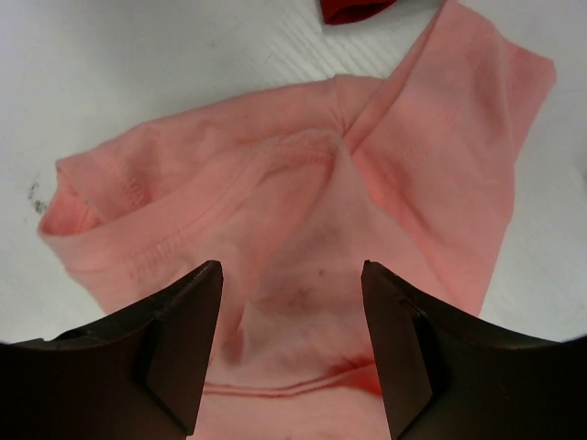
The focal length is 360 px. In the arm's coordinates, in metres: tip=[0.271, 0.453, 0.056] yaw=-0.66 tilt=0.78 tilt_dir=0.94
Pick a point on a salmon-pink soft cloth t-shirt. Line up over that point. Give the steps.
Salmon-pink soft cloth t-shirt: at (294, 183)
Spot straight below the gripper: (292, 258)
Offset right in the image ≈ 0.001 m
Offset up in the image ≈ 0.035 m
Image right, in the arm's axes = (cos(yaw), sin(yaw)) = (cos(-0.66), sin(-0.66)) = (0.790, -0.613)
Image up, in the arm's axes = (-sin(yaw), cos(yaw)) = (0.613, 0.790)
Move = offset right × image right + offset up × image up = 0.001 × (0.790, -0.613) + 0.035 × (0.613, 0.790) = (0.022, 0.027) m
New position = tip + move = (0.271, 0.453) + (0.022, 0.027) = (0.293, 0.480) m
Length of the move = √(0.022² + 0.027²) = 0.035 m
Lined up to begin with (within 0.02 m)? 0.035 ≥ 0.02, so no
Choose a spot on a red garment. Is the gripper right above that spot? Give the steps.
Red garment: at (345, 14)
Spot straight below the gripper: (292, 258)
Offset right in the image ≈ 0.027 m
Offset up in the image ≈ 0.121 m
Image right, in the arm's axes = (cos(yaw), sin(yaw)) = (cos(-0.66), sin(-0.66)) = (0.790, -0.613)
Image up, in the arm's axes = (-sin(yaw), cos(yaw)) = (0.613, 0.790)
Move = offset right × image right + offset up × image up = 0.027 × (0.790, -0.613) + 0.121 × (0.613, 0.790) = (0.096, 0.079) m
New position = tip + move = (0.271, 0.453) + (0.096, 0.079) = (0.367, 0.532) m
Length of the move = √(0.096² + 0.079²) = 0.124 m
Lined up (within 0.02 m)? 0.124 ≥ 0.02, so no
